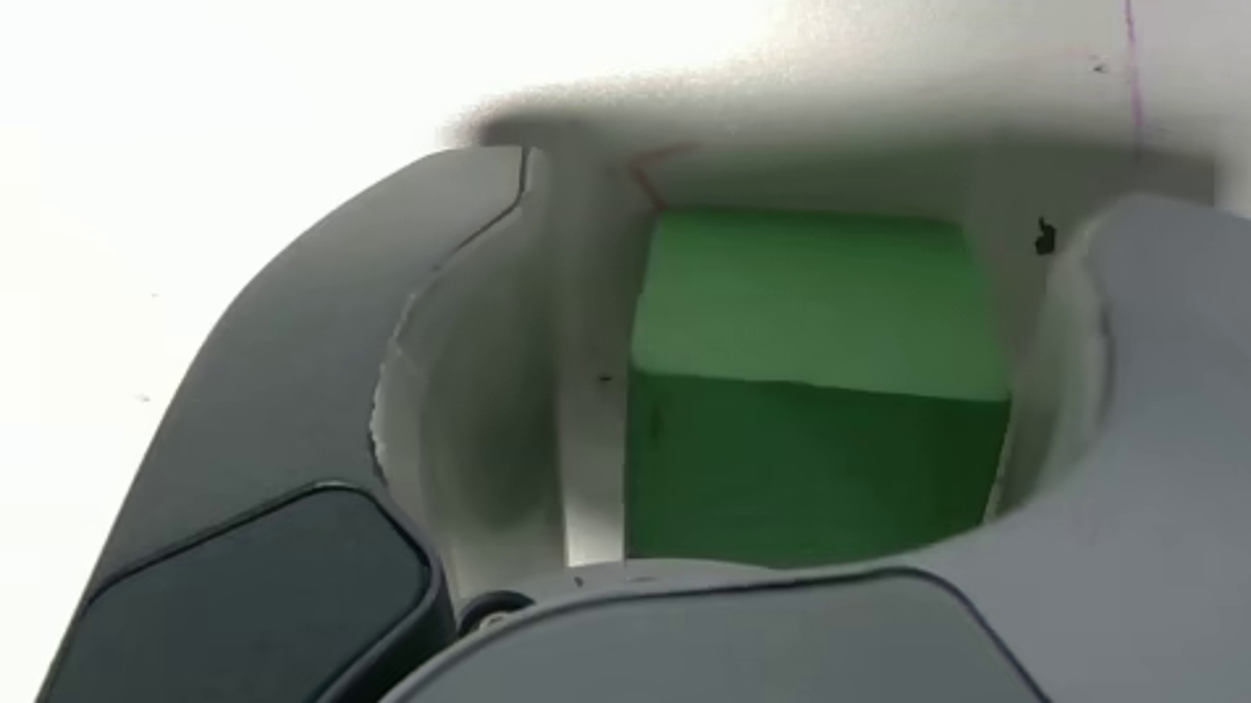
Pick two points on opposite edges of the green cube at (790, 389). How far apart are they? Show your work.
Actual size ~ 3.8 cm
Edge pixels: (629, 384), (1007, 397)
Size in the image = sqrt((1007 - 629)**2 + (397 - 384)**2) = 378 px
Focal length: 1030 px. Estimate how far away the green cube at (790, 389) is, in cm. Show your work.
Distance = focal length * actual size / size in the image = 1030 * 3.8 / 378 = 10.4 cm
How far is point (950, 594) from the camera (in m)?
0.06
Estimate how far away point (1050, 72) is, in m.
0.12
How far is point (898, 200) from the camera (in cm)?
13.7
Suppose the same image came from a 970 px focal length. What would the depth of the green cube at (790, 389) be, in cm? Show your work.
Distance = focal length * actual size / size in the image = 970 * 3.8 / 378 = 9.8 cm
